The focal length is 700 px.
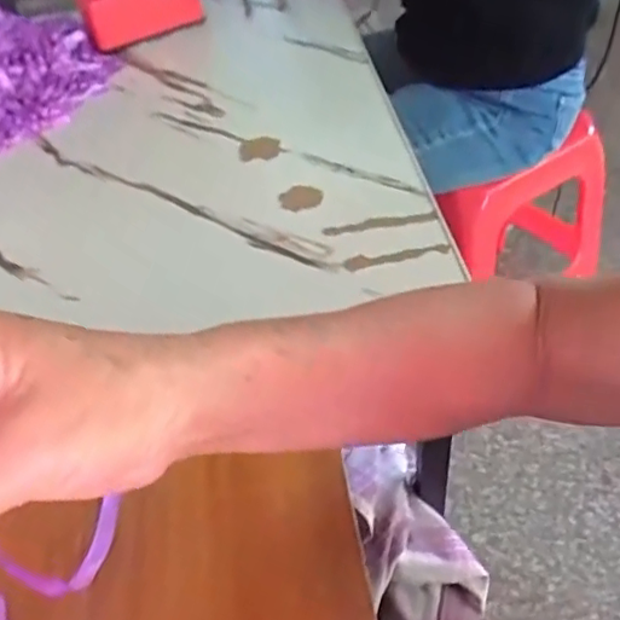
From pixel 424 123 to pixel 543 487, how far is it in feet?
2.094

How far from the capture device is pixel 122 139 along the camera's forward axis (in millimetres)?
773

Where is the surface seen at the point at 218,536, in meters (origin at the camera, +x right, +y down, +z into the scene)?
(-0.049, 0.122, 0.375)

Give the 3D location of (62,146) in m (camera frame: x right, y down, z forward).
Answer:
(-0.275, -0.181, 0.785)

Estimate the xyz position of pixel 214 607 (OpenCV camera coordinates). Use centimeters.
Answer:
(-4.8, 14.9, 34.9)

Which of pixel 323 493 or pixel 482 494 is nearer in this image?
pixel 323 493

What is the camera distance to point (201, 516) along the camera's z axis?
38.2cm

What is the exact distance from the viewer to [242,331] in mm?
262

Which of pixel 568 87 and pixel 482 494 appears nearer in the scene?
pixel 568 87

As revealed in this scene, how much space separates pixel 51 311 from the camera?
593 millimetres

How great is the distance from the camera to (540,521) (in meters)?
1.153

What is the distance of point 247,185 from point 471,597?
450 millimetres

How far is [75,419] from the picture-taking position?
0.648ft

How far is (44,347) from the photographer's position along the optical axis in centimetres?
20.3

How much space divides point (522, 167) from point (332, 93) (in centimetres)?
38.9

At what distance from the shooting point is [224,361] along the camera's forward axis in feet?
0.804

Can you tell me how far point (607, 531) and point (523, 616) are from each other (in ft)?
0.690

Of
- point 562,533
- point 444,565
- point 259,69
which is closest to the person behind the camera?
point 444,565

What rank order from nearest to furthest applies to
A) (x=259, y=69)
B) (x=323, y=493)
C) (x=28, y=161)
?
(x=323, y=493), (x=28, y=161), (x=259, y=69)

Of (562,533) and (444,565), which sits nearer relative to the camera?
(444,565)

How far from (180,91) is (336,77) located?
0.614ft

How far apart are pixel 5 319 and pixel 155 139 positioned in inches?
23.27

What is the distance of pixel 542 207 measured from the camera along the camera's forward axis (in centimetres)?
135.6
